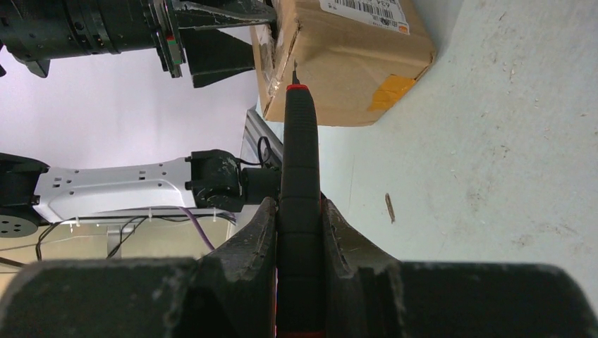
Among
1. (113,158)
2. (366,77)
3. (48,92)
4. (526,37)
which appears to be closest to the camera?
(526,37)

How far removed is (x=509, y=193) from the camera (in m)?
0.186

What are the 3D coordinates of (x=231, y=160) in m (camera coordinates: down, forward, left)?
(-0.014, 0.468, 0.108)

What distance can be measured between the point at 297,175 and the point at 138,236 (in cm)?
80.9

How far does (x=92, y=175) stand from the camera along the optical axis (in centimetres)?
41.6

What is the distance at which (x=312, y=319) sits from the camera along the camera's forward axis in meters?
0.104

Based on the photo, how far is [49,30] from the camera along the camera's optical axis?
227mm

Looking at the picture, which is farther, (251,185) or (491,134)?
(251,185)

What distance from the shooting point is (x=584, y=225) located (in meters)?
0.152

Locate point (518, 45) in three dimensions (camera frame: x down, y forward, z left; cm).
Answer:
(-7.6, 18.4, -13.3)

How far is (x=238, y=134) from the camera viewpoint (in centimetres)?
79.6

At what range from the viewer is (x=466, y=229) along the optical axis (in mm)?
211

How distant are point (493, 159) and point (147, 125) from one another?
710mm

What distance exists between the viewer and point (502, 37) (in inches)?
7.60

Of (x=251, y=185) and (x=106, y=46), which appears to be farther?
(x=251, y=185)

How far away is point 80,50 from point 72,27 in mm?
18

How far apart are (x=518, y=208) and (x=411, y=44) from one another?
0.437 feet

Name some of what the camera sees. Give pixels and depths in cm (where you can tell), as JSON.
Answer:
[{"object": "knife", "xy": [299, 155], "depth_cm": 13.6}, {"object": "box", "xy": [345, 63], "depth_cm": 21.6}, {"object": "white label", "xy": [367, 9]}]
